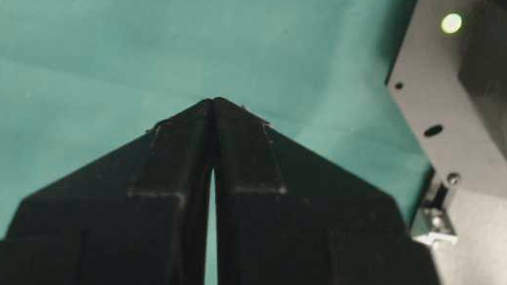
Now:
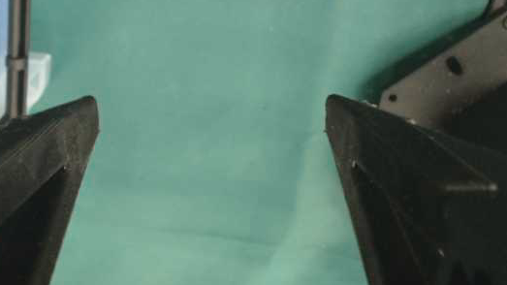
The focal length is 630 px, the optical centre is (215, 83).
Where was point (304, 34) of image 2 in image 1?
out of view
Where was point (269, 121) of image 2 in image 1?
out of view
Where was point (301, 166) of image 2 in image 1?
[338, 39]
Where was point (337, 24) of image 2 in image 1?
out of view
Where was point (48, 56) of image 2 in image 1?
out of view
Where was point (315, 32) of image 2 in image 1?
out of view
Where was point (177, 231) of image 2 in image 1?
hidden
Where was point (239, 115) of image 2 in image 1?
out of view
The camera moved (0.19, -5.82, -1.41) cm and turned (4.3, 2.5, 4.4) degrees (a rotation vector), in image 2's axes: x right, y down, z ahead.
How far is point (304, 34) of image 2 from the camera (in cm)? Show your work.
Match in image 1: out of view, so can't triangulate
Depth by eye ~ 38.3 cm
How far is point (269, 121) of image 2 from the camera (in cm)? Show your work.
Match in image 1: out of view, so can't triangulate
Depth by eye ~ 40.8 cm
